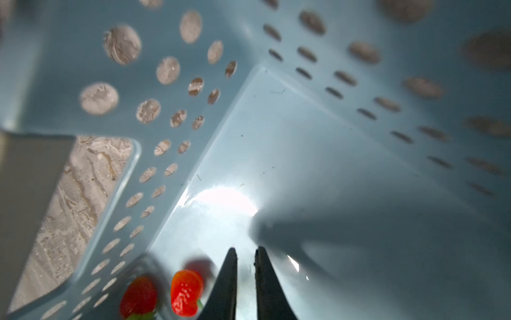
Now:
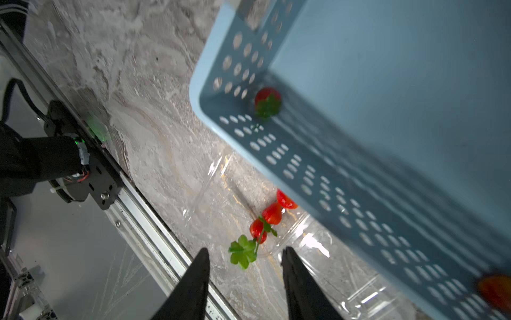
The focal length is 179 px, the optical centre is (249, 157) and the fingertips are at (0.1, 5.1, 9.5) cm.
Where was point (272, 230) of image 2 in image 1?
out of view
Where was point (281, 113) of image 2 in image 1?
[162, 310]
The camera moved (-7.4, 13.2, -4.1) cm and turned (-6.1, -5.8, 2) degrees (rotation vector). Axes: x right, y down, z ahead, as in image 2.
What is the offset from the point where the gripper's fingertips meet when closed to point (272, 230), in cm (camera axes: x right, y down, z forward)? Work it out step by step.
Match in image 1: out of view, so can't triangulate
Estimated depth ~ 19.9 cm
Right of the camera ~ 2.6 cm
Down from the camera ~ 7.5 cm
Offset = (right, down, depth) - fingertips = (2.6, 7.5, 19.9) - (0.1, 5.1, 9.5) = (2.5, 2.4, 10.4) cm
If I closed now, would that point be between the fingertips? no
